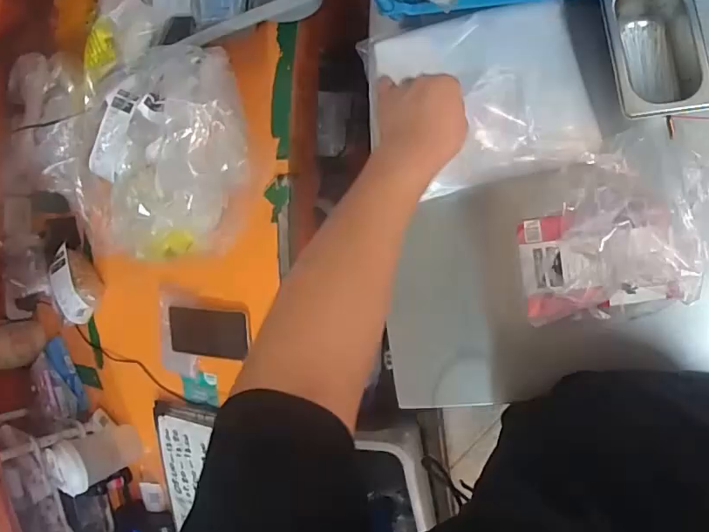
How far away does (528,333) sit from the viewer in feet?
2.083

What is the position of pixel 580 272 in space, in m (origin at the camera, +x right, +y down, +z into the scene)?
(0.241, 0.009, 0.540)

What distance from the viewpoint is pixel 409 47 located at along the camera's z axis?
671mm

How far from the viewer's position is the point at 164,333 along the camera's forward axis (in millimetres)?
892

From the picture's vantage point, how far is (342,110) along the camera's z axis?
54.78 inches

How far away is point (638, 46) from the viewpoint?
57.2 centimetres

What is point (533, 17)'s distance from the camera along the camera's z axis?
611mm

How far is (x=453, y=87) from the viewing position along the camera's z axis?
1.771ft

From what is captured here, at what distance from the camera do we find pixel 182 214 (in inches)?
28.84

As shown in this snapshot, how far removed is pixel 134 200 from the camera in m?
0.706
